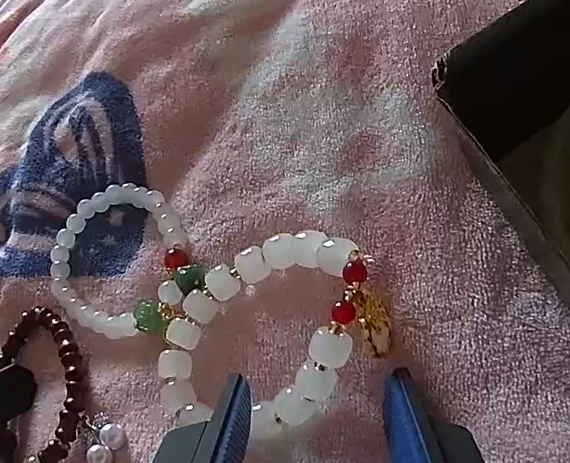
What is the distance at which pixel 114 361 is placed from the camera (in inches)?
6.13

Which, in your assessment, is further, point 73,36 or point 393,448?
point 73,36

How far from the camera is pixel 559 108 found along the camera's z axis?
0.109 meters

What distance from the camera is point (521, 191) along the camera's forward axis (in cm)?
11.4

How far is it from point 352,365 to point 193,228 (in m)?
0.074

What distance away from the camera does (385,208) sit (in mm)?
134

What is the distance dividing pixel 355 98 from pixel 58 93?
6.97 inches

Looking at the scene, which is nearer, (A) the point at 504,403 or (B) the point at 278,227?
(A) the point at 504,403

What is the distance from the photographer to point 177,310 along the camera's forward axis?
155 mm

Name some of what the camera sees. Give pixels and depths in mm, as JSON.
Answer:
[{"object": "black cardboard box", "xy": [515, 67], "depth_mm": 98}]

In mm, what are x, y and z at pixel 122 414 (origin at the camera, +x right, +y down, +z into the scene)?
(-52, 57, 144)

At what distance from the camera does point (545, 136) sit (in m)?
0.112

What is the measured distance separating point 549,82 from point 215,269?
107mm

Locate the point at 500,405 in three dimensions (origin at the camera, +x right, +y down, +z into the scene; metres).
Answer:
(0.048, 0.038, 0.099)

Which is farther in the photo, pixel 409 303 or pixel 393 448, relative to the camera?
pixel 409 303

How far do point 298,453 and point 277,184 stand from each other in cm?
8.1

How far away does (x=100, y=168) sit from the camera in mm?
201

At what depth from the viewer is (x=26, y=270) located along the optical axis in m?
0.194
